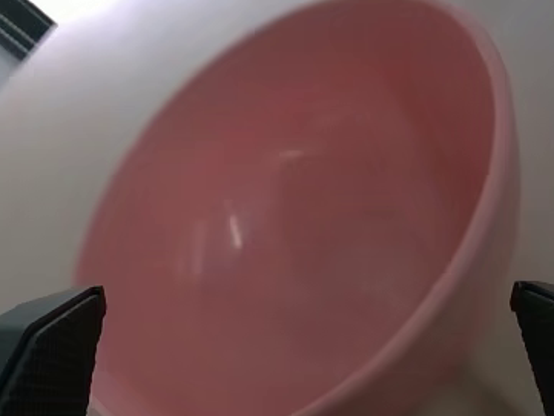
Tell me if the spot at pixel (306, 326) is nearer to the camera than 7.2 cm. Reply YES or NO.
NO
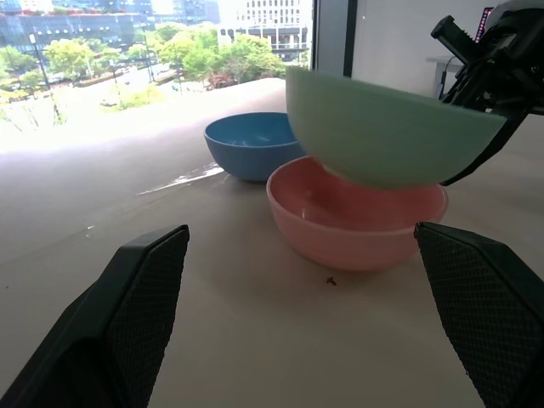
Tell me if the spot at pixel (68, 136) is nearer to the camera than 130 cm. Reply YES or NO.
YES
